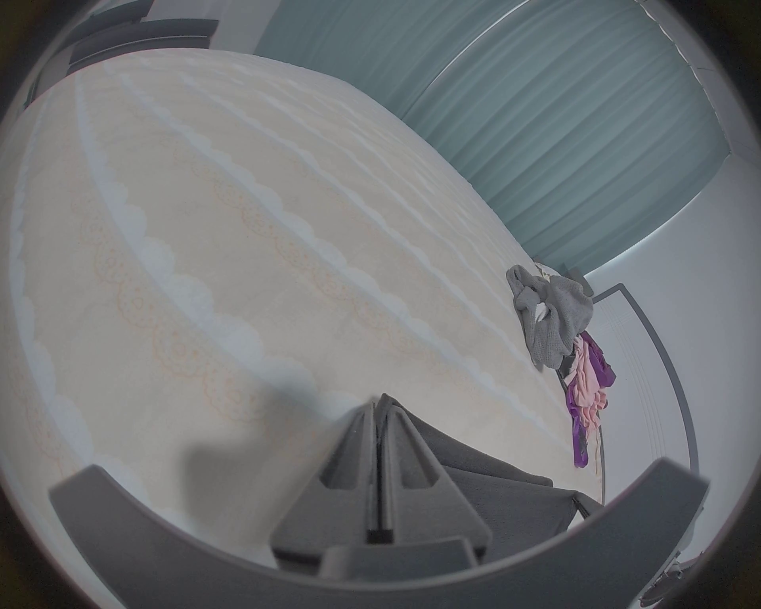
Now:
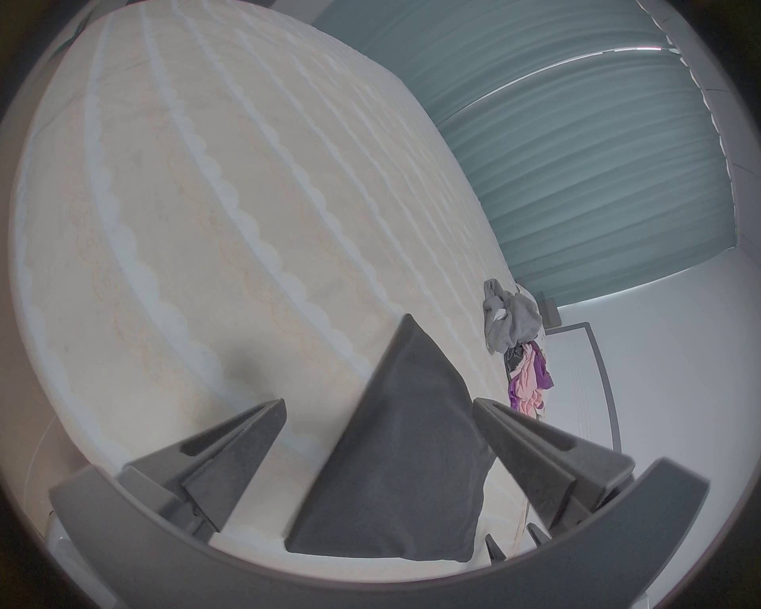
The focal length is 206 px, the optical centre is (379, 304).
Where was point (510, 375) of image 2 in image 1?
[565, 382]
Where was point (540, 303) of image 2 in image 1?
[564, 276]
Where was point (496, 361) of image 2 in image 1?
[549, 378]
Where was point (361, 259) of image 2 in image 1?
[214, 314]
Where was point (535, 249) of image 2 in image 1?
[544, 219]
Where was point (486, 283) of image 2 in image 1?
[509, 273]
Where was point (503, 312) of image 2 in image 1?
[543, 307]
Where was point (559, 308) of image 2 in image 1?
[586, 276]
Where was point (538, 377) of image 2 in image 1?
[599, 374]
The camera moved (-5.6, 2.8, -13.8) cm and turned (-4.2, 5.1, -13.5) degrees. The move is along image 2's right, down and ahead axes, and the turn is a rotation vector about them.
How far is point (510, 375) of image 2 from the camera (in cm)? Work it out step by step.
Match in image 1: (565, 382)
Lens distortion: too large to triangulate
Estimated depth ≈ 54.4 cm
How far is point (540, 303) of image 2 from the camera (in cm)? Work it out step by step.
Match in image 1: (564, 276)
Lens distortion: too large to triangulate
Estimated depth ≈ 149.4 cm
